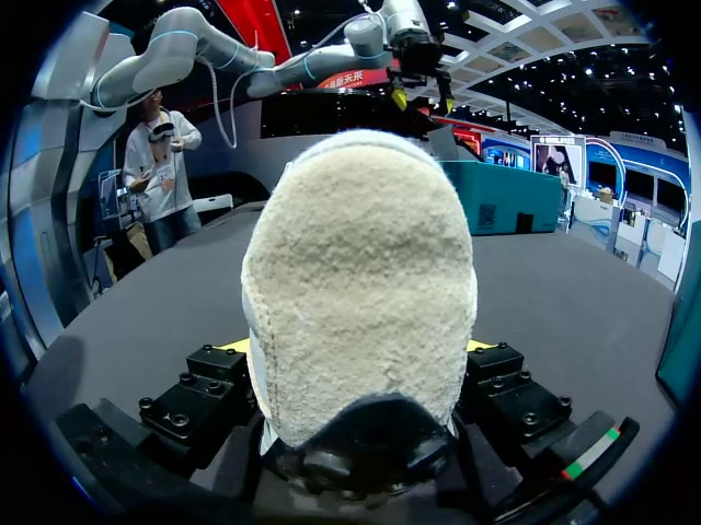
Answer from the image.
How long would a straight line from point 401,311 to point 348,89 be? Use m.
2.871 m.
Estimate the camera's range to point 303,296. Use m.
0.050 m.
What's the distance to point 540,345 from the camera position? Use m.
0.128 m.
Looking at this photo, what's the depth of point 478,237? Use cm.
38.8 cm.
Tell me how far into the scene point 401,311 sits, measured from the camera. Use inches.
2.0 in.
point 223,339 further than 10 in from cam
No.
